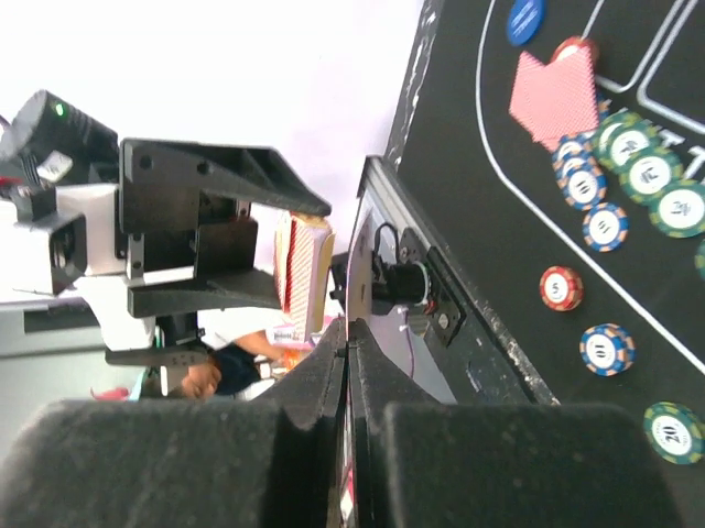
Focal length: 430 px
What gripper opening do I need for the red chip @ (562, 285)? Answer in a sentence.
Side to side, the width of the red chip @ (562, 285) is about 0.039m.
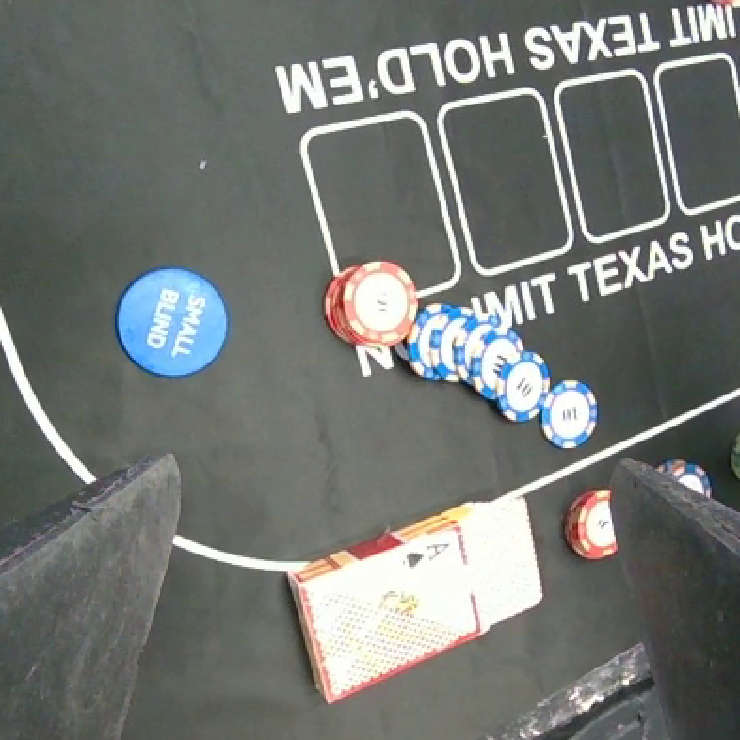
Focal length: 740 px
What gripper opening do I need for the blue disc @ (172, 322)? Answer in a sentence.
Side to side, the width of the blue disc @ (172, 322) is about 0.048m.
